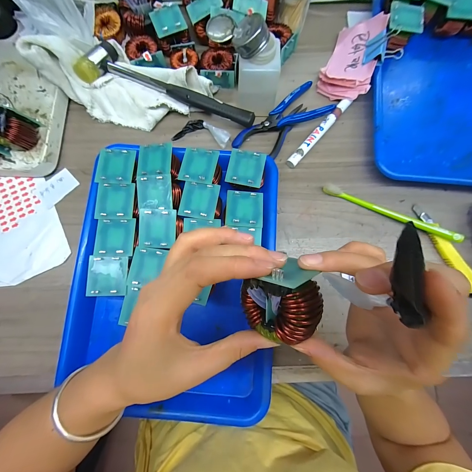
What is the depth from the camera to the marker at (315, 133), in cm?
34.3
